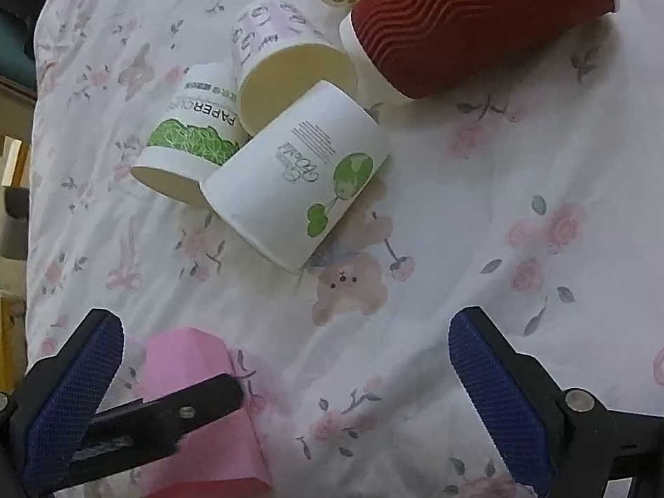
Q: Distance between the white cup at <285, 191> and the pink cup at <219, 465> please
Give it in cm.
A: 13.3 centimetres
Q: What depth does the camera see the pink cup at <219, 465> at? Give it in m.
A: 0.171 metres
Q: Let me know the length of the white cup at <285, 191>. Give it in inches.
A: 3.2 inches
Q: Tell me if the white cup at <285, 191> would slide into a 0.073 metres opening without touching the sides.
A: yes
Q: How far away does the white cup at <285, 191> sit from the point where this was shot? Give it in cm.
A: 19.3 centimetres
